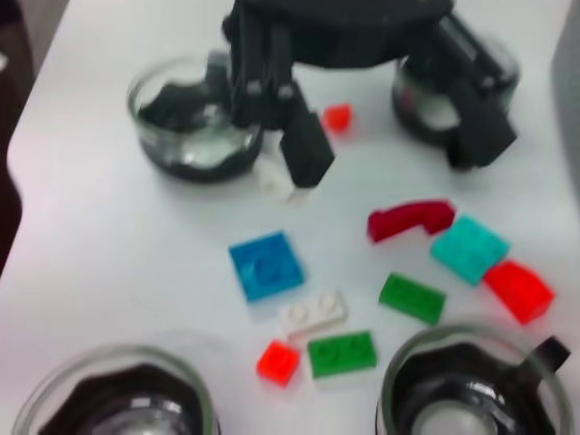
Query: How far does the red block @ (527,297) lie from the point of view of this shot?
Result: That's 31.7 centimeters.
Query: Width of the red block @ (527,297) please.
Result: I'd put it at 2.2 centimeters.
